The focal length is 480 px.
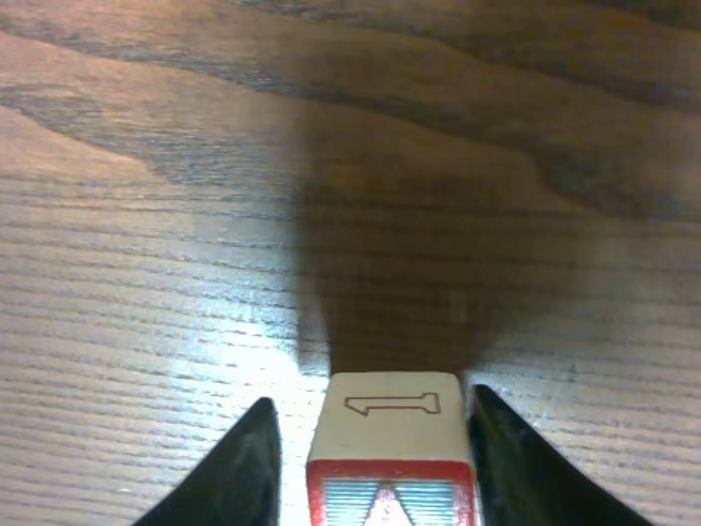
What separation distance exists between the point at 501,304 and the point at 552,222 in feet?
0.066

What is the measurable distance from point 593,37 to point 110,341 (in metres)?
0.123

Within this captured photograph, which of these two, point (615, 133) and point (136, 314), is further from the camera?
point (136, 314)

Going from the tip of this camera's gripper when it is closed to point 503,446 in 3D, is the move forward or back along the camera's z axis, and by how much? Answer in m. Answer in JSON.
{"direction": "back", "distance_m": 0.021}

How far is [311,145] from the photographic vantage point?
0.318ft

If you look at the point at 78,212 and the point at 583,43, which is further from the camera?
the point at 78,212

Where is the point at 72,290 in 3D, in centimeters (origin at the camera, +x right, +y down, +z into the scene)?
(-6.5, 0.6, 11.3)

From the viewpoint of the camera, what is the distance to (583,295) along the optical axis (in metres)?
0.099

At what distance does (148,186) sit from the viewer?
103mm

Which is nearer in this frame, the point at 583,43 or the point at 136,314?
the point at 583,43

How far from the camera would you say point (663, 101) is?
0.087 m

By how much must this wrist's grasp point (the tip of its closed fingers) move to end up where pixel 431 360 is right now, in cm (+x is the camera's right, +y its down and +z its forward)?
(1.6, -1.2, 1.2)

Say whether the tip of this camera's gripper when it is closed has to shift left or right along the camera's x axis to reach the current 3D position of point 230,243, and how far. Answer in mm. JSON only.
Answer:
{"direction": "left", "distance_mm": 29}

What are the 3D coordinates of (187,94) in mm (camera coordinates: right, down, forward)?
(-33, -34, 97)

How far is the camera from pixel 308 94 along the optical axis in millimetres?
94

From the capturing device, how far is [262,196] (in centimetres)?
10.1

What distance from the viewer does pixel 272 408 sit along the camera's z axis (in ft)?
0.302

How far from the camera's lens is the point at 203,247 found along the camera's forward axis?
0.106 m

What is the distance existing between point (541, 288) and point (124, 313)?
0.095 meters

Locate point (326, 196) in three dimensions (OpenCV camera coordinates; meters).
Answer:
(-0.005, -0.014, 0.100)

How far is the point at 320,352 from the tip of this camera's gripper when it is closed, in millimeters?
22

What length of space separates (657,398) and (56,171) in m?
0.142

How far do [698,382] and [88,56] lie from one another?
14.7 cm

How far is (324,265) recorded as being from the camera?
104 mm

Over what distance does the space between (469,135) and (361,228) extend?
0.029 m
